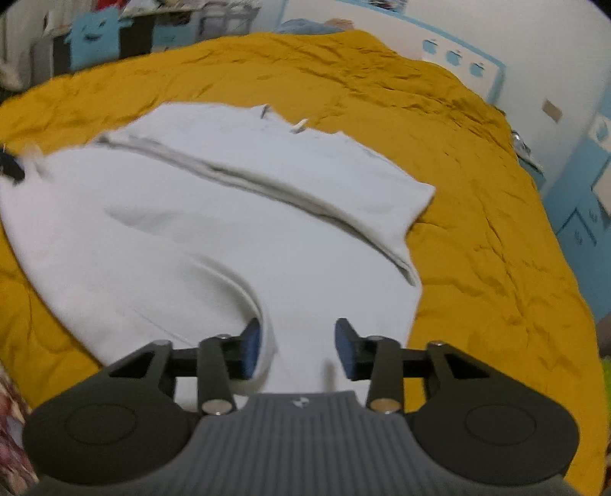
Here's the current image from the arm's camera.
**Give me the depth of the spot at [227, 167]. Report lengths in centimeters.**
around 31 centimeters

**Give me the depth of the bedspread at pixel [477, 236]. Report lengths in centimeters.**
around 39 centimeters

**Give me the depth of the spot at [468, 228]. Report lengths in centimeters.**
around 40 centimeters

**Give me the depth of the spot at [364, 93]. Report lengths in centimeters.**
around 90 centimeters

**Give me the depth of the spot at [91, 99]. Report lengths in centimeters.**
around 47 centimeters

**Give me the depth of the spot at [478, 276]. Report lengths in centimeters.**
around 32 centimeters

